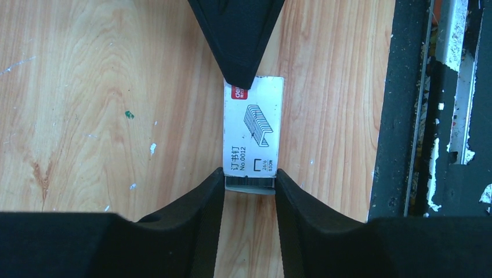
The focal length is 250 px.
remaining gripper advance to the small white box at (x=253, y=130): 0.9 centimeters
